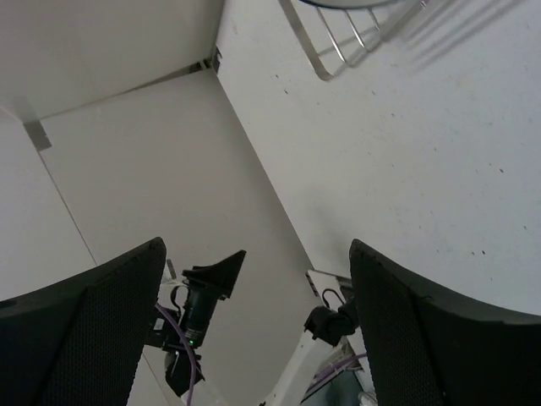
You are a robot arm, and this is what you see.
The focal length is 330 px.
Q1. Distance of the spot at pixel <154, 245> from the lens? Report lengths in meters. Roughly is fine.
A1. 0.13 meters

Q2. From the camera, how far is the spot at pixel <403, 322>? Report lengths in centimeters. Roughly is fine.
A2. 9 centimeters

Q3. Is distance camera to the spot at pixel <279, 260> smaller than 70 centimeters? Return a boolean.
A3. false

